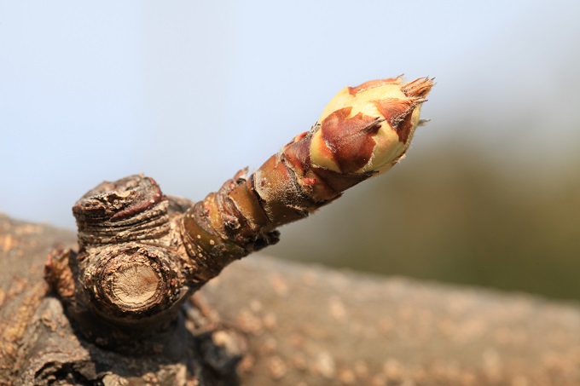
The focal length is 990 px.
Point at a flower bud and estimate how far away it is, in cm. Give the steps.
Pixel: (368, 125)
Endpoints: (312, 164), (432, 82)
Apparent size = √((432 - 312)² + (164 - 82)²) = 145 px
True size ≈ 1.4 cm
Depth = focal length × true size / apparent size = 990 × 1.4 / 145 = 9.6 cm
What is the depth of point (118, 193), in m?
0.101
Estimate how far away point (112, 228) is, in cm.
10.1
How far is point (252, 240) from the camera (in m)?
0.102
